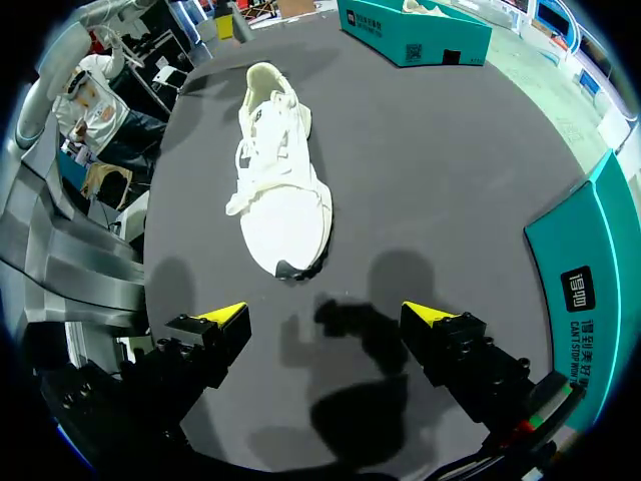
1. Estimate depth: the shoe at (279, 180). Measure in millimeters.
Somewhere near 195mm.
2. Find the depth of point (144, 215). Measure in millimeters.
Roughly 643mm from the viewpoint.
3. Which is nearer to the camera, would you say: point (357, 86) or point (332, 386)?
It looks like point (332, 386) is nearer.
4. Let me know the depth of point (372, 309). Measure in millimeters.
Depth: 213mm.
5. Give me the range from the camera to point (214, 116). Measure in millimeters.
390mm.
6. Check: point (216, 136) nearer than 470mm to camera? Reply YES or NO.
YES
